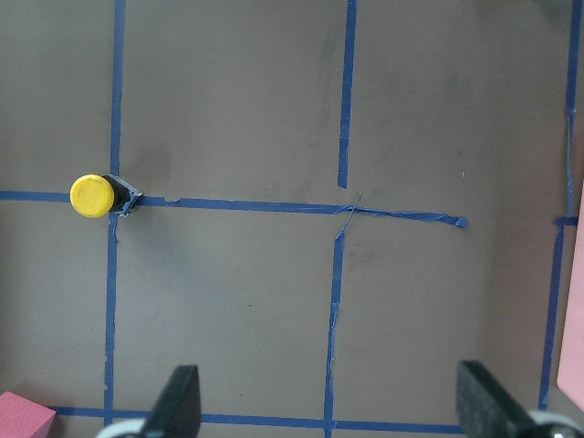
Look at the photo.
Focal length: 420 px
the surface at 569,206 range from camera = 44.5cm
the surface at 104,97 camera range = 44.4cm
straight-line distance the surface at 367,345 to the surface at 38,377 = 35.9cm
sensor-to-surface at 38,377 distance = 45.9cm
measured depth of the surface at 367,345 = 45.5cm
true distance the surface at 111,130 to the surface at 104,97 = 3.6cm
